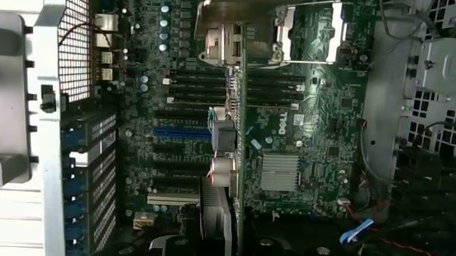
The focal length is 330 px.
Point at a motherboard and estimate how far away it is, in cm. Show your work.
Location: (296, 108)
Edges: (104, 86), (366, 78)
Span in pixels = √((366 − 104)² + (86 − 78)²) = 262 px
Physical span ≈ 30.0 cm
Distance from the camera = focal length × physical span ÷ span in pixels = 330 × 30.0 ÷ 262 = 37.8 cm
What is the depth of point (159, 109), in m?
0.377
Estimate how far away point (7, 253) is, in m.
0.432
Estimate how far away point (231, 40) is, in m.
0.117
